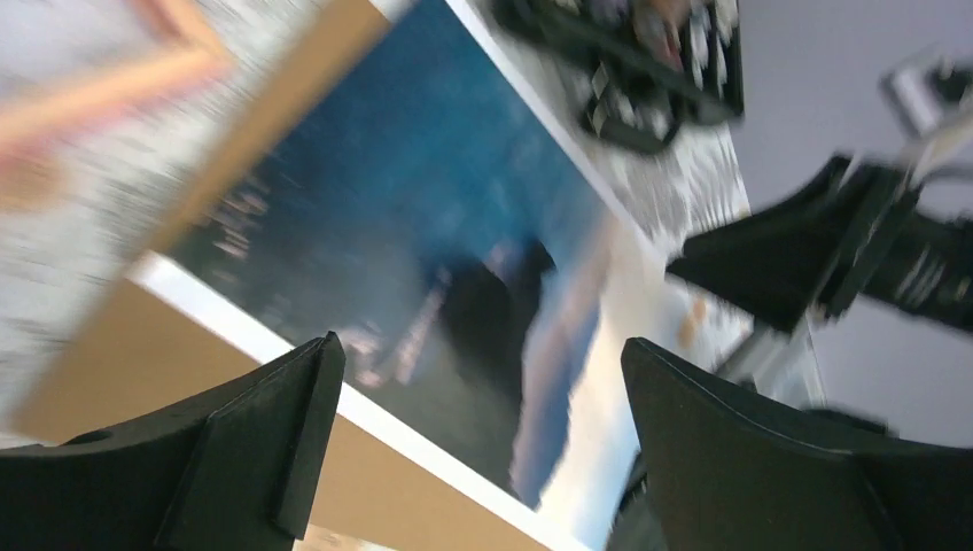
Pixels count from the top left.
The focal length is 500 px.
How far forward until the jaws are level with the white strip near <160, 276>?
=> 7.5 cm
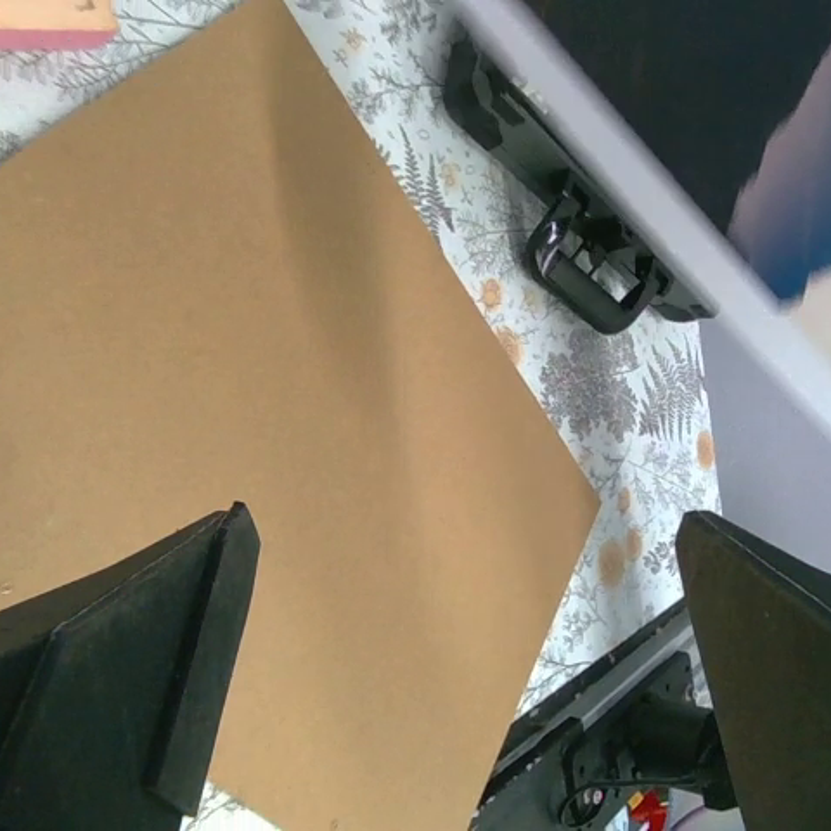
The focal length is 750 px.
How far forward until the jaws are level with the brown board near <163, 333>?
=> 15.1 cm
